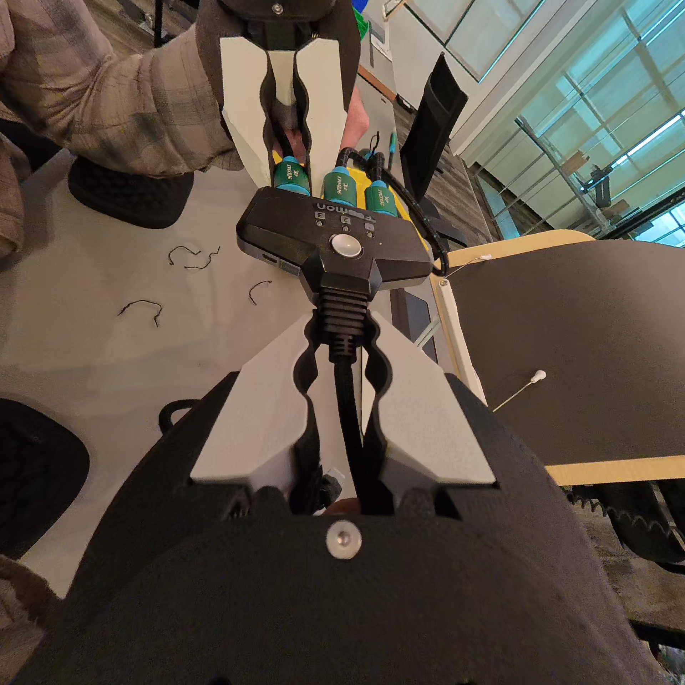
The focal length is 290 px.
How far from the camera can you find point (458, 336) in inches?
14.47

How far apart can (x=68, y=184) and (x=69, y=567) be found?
432mm

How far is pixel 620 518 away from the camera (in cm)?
110.8

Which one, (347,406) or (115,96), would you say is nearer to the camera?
(347,406)

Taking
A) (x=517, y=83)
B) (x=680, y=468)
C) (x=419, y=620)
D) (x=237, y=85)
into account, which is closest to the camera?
(x=419, y=620)

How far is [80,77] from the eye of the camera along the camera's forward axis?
0.282 meters

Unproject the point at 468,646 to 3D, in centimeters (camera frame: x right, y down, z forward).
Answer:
(1.7, 4.1, 3.9)

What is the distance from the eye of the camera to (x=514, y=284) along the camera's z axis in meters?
0.403

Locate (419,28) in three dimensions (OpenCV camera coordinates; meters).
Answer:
(0.997, -4.053, 3.708)

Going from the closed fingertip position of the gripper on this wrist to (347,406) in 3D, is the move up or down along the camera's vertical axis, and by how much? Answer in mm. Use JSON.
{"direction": "down", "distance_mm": 40}

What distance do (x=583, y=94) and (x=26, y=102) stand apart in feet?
19.709

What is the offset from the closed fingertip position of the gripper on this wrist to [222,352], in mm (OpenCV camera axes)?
(-159, 28, 227)

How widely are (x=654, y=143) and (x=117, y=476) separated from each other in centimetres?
670.1

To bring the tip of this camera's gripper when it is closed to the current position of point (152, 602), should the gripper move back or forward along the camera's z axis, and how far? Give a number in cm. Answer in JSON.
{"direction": "back", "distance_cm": 11.0}

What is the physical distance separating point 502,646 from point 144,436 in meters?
0.347

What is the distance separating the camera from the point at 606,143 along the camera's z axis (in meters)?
4.221

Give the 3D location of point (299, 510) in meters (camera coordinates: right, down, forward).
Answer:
(-0.048, 0.186, 0.318)

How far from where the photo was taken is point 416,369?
9.5 cm

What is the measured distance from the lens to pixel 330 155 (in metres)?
0.172

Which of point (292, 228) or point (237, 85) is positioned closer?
point (292, 228)

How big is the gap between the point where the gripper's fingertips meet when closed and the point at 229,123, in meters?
0.130

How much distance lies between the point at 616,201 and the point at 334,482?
231.01 inches

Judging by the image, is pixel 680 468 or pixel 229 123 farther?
pixel 680 468

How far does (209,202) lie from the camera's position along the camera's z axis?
1.597ft

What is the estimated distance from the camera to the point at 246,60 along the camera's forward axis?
0.165 m

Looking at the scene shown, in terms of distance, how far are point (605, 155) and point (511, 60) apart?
1954 mm

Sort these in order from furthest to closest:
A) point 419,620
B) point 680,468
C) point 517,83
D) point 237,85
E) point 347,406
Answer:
point 517,83 > point 680,468 > point 237,85 > point 347,406 > point 419,620
